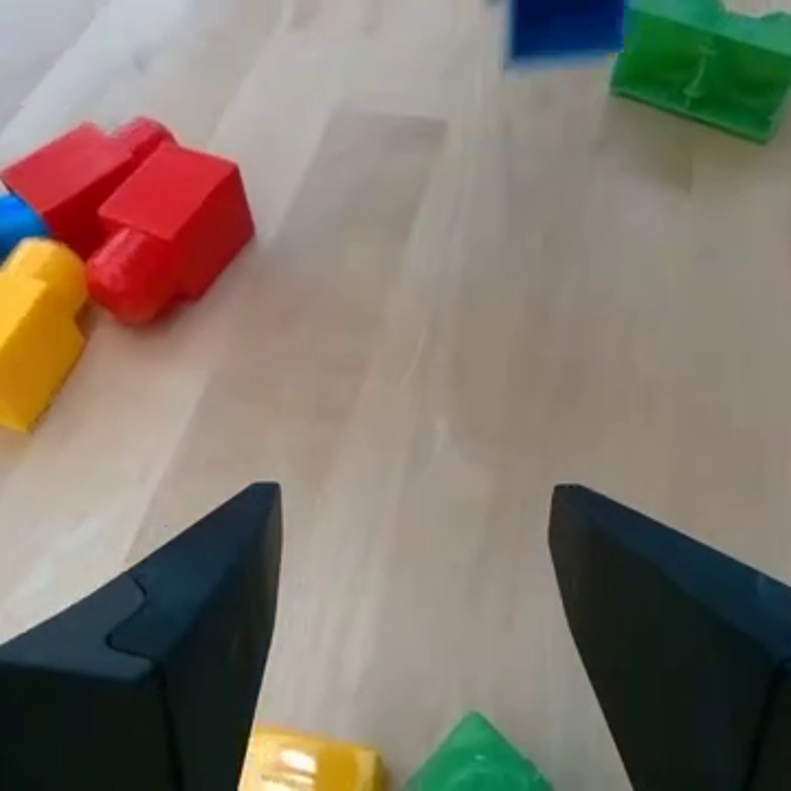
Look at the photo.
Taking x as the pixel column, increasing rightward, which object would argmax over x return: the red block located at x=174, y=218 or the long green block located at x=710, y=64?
the long green block
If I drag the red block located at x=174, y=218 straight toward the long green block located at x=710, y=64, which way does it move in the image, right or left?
right
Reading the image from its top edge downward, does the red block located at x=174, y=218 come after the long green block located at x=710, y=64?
yes
